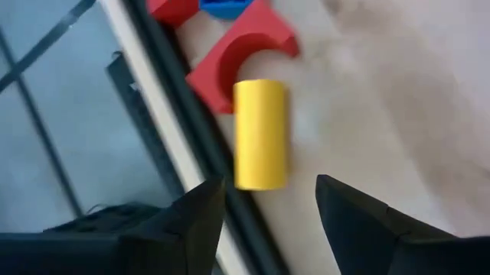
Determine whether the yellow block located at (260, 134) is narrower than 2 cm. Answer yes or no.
no
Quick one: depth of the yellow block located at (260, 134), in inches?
The camera is 5.3 in from the yellow block located at (260, 134).
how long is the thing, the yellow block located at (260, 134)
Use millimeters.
I'd say 60 mm.
